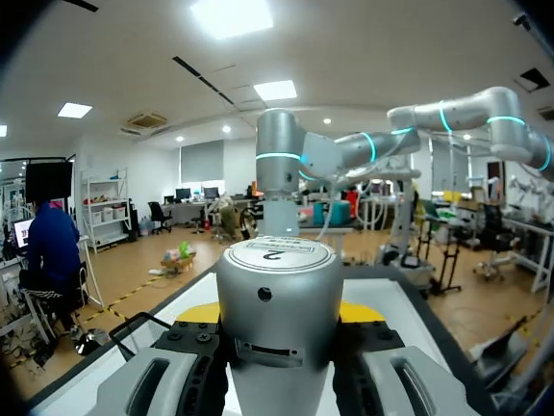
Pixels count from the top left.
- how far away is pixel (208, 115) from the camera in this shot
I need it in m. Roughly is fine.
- Approximately 3.75 m.
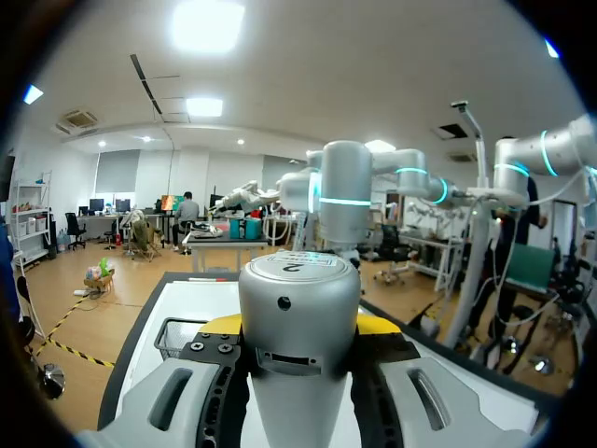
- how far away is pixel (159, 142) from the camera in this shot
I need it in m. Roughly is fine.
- Approximately 3.42 m.
